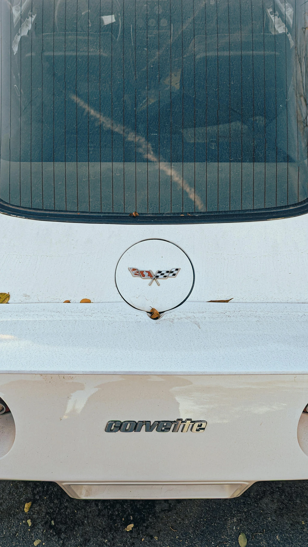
Is the separation between the checkered flag emblem at 154,275 and the camera under 500 mm? Return a boolean.
False

Please report the distance between the lens and the chrome lettering badge at 156,425.
Around 910 mm

Is the surface at 221,424 set back farther from the camera than the circular emblem recess? Return a boolean.
False

What distance is the surface at 87,59 from the camera at?
Around 1141 mm

What distance separates the checkered flag emblem at 154,275 from the surface at 87,59?
Around 607 mm

